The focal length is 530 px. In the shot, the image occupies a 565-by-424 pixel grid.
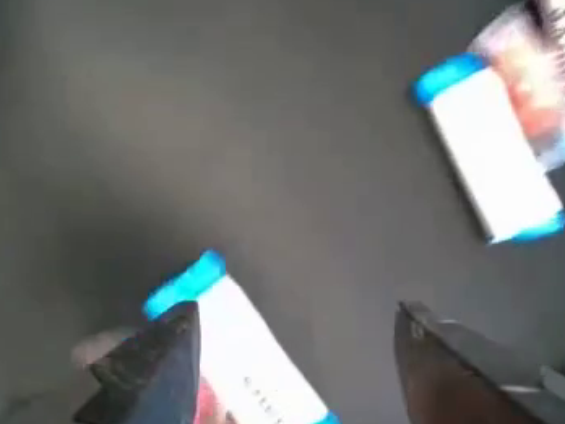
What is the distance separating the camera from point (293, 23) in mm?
225

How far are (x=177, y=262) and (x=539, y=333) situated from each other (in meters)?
0.173

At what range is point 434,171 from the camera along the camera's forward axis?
9.48 inches

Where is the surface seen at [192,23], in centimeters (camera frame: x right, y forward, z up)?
(-3.7, 21.4, 7.6)

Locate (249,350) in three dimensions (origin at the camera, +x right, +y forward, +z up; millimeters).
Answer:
(-14, 211, -56)

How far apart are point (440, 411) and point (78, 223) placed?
157 mm

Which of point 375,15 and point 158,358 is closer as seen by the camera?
point 158,358

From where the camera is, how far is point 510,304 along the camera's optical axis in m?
0.250

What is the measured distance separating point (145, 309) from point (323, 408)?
85 mm

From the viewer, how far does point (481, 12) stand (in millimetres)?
249

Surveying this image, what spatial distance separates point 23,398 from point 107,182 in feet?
0.293

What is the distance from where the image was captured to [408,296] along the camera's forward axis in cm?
23.6

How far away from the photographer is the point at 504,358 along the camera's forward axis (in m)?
0.077

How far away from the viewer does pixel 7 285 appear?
19.3 cm

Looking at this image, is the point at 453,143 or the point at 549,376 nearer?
the point at 549,376

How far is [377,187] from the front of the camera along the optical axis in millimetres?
233

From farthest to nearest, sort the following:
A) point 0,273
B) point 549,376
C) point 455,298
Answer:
point 455,298 → point 0,273 → point 549,376

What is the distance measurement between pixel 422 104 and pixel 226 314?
12.6cm

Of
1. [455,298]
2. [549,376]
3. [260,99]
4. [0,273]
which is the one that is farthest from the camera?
[455,298]

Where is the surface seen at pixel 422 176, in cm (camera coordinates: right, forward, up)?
(6.2, 23.9, 1.6)

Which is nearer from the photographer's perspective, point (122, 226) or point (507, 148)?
point (122, 226)

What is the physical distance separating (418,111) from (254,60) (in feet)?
0.249

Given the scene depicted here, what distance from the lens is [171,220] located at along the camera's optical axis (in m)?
0.210
